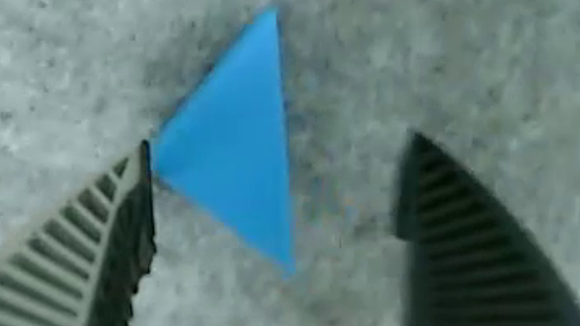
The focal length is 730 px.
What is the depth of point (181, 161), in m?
0.12
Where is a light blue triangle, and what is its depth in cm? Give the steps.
Pixel: (234, 140)
Endpoints: (152, 148), (287, 139)
Apparent span = sqrt((287 - 152)**2 + (148 - 139)**2) = 135 px
Real span ~ 2.2 cm
Depth = focal length * real span / apparent span = 730 * 2.2 / 135 = 11.9 cm
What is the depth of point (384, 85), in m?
0.13
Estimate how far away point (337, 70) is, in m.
0.13
